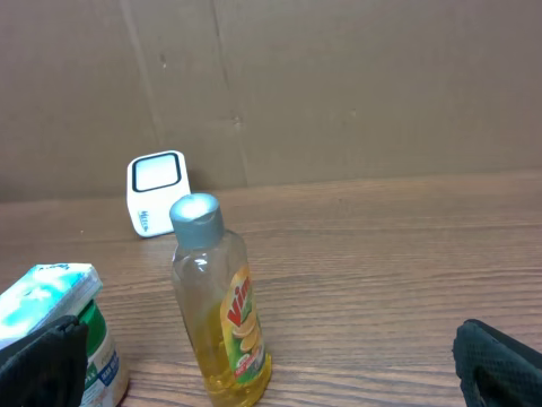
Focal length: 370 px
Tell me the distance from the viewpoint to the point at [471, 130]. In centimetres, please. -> ~54.6 cm
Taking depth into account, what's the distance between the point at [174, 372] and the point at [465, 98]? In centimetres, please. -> ~52.0 cm
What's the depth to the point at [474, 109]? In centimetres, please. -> ~53.2 cm
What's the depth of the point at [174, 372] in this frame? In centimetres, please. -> ~31.5 cm
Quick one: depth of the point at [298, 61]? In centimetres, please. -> ~54.9 cm
